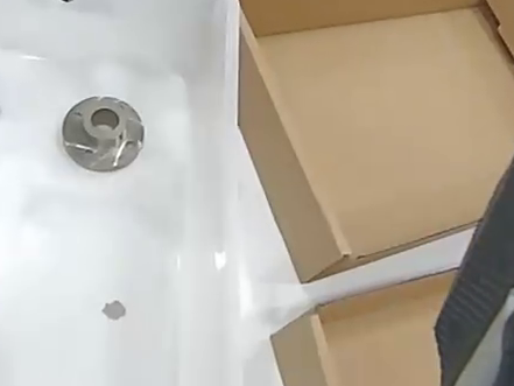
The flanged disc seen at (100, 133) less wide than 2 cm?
no
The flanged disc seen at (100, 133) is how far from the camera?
Estimated at 373 mm.
